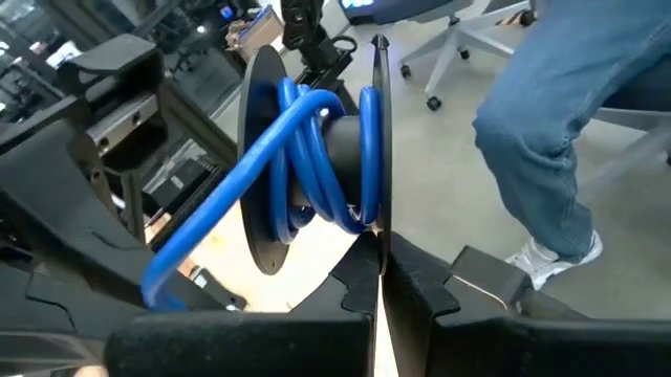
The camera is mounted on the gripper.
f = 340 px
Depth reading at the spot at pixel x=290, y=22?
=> around 524 millimeters
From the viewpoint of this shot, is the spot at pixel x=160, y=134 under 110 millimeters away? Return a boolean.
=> false
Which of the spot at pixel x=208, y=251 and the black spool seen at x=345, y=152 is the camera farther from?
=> the spot at pixel x=208, y=251
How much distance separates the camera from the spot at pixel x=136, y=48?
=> around 138 millimeters
